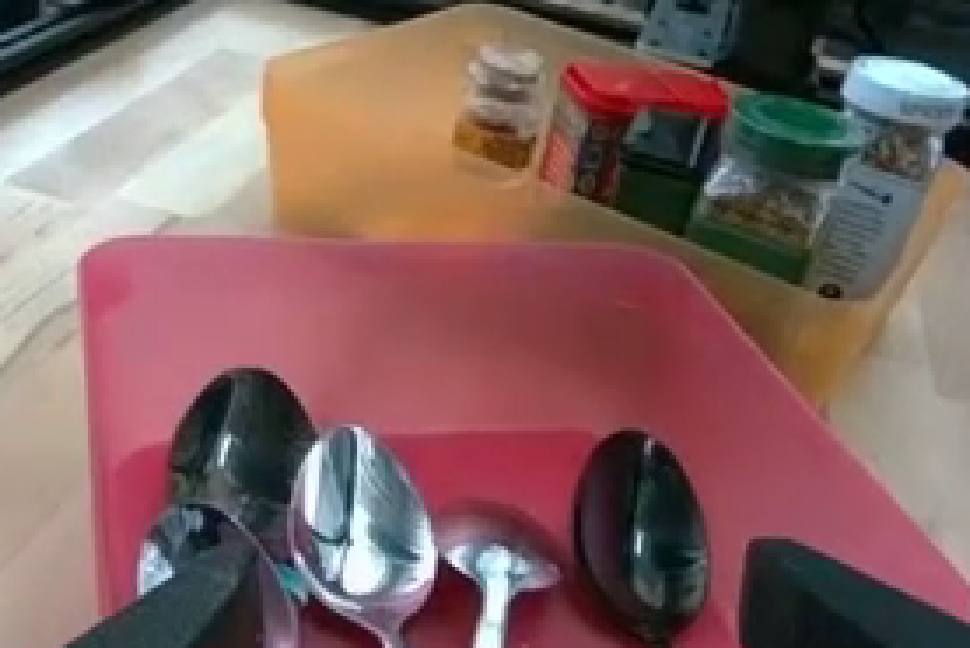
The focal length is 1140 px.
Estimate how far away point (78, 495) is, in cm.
33.2
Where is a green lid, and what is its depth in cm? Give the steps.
Pixel: (796, 134)
Edges: (734, 121), (853, 151)
Size in the image = sqrt((853 - 734)^2 + (151 - 121)^2) = 123 px
Real size: about 3.8 cm
Depth = focal length * real size / size in the image = 1140 * 3.8 / 123 = 35.2 cm
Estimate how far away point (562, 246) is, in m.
0.359
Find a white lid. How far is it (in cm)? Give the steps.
Pixel: (898, 92)
Edges: (848, 76), (964, 105)
Size in the image = sqrt((964 - 848)^2 + (105 - 76)^2) = 120 px
Real size: about 4.4 cm
Depth = focal length * real size / size in the image = 1140 * 4.4 / 120 = 41.8 cm
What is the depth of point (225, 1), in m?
0.747
